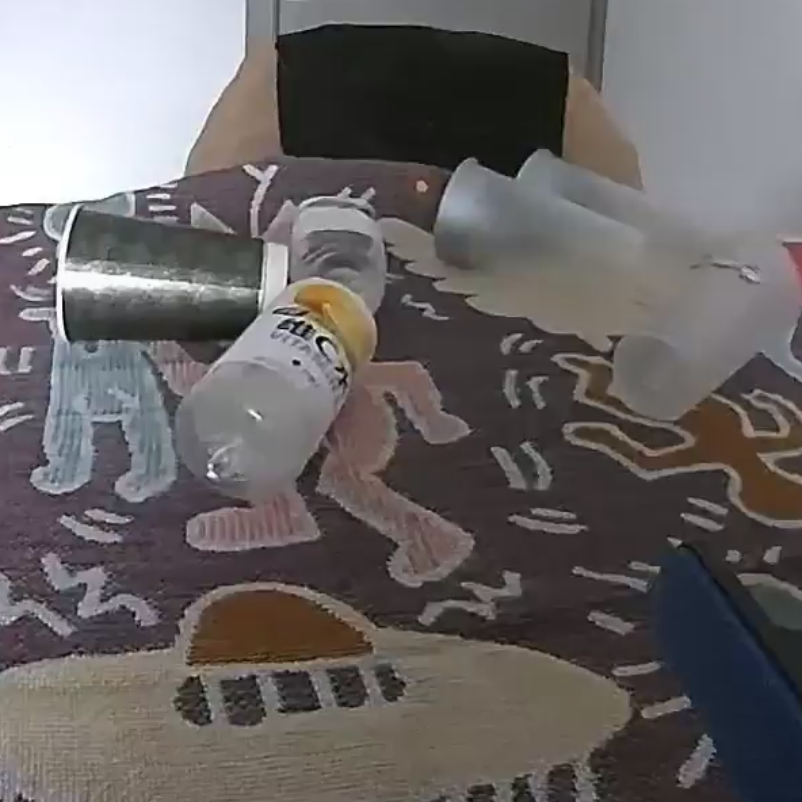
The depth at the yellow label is 0.40 m.
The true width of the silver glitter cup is 0.07 m.
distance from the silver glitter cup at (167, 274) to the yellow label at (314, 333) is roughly 0.13 m
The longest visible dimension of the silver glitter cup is 0.14 m.
